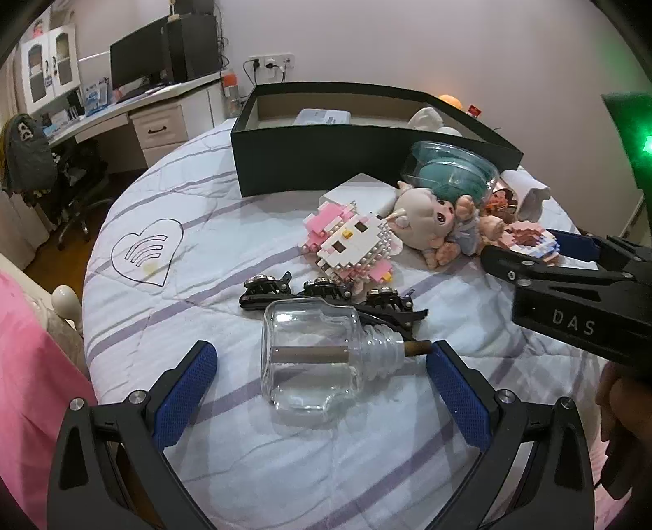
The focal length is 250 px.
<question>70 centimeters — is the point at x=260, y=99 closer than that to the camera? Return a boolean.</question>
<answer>True</answer>
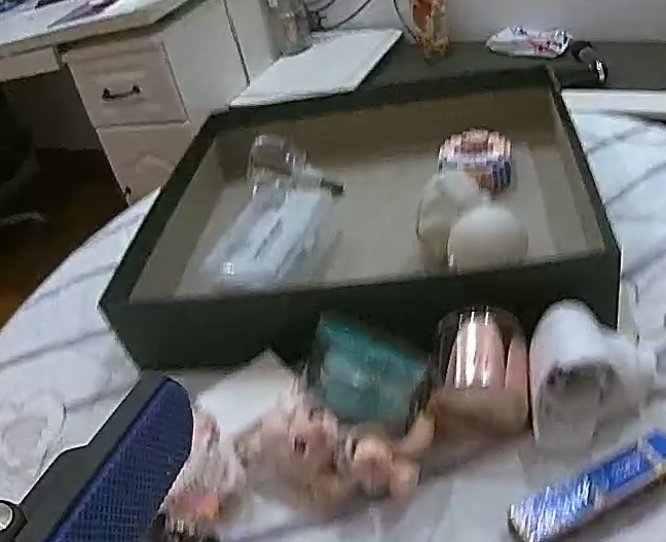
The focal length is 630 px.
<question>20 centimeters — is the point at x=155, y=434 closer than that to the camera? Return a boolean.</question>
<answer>True</answer>
